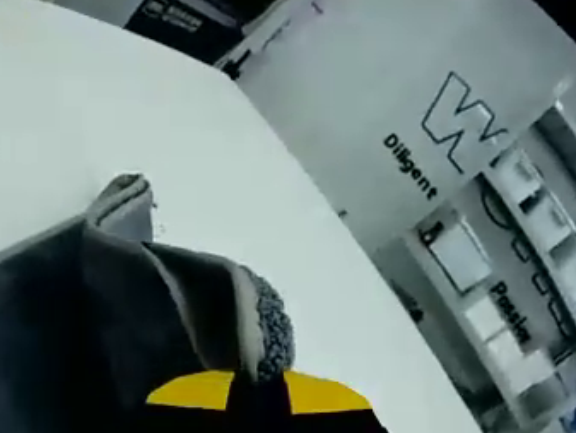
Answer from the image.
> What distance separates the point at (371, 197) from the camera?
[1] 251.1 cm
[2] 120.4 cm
1
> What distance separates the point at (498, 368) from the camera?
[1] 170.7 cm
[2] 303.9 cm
1
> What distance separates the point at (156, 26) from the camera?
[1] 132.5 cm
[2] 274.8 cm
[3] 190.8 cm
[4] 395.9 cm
3
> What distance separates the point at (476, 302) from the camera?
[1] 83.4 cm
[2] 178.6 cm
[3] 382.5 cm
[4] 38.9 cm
2
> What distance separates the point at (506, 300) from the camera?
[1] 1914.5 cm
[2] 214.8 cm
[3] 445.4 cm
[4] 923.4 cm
2
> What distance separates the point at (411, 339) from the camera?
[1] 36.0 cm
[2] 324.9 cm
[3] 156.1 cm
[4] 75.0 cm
4
